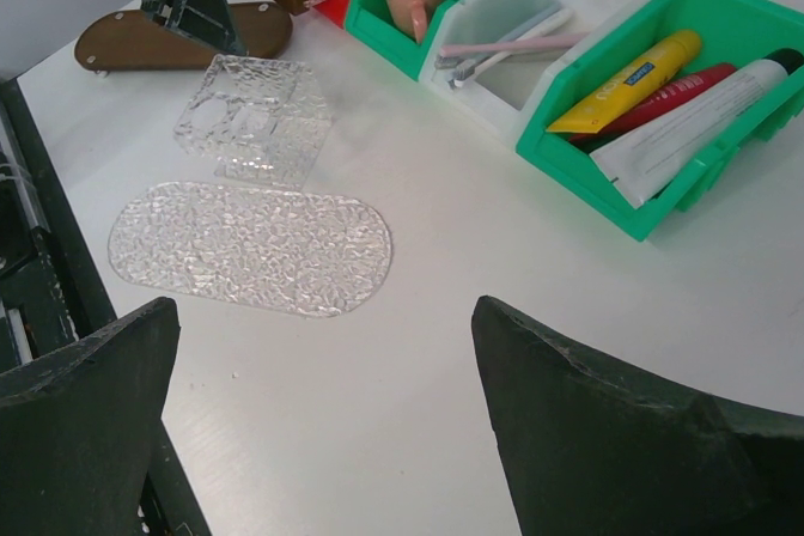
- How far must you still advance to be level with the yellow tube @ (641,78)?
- 26.3 cm
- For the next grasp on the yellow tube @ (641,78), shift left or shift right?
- right
